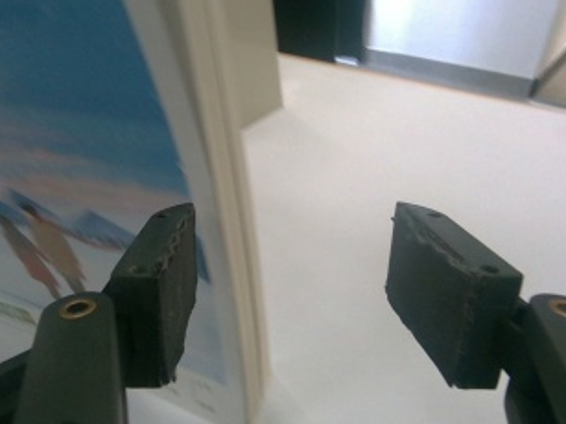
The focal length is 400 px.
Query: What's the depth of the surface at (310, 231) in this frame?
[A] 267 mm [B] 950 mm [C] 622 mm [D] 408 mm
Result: A
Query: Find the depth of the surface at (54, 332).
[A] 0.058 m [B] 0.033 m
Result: A
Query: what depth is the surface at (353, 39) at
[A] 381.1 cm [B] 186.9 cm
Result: B
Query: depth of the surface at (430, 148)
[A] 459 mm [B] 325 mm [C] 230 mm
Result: B
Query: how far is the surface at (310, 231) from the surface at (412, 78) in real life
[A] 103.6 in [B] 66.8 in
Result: B
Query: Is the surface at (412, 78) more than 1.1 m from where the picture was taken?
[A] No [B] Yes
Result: B
